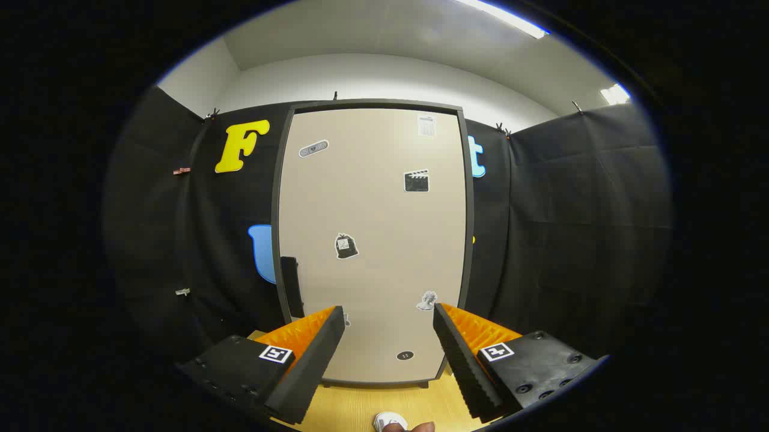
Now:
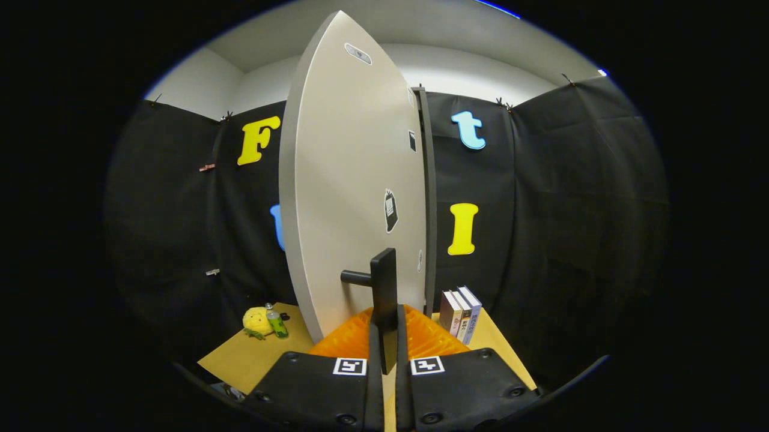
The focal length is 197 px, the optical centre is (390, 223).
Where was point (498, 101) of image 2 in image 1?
[498, 126]
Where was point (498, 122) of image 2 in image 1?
[497, 149]
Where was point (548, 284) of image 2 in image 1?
[538, 309]
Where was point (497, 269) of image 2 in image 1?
[486, 296]
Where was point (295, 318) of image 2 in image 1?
hidden
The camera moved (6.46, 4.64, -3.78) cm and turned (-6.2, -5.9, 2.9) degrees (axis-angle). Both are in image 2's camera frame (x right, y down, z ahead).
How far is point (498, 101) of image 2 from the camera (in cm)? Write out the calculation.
In image 1: (498, 126)
Lens distortion: too large to triangulate
Depth by eye ≈ 87.6 cm
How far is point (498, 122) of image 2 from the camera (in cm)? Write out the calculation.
In image 1: (497, 149)
Lens distortion: too large to triangulate
Depth by eye ≈ 89.9 cm
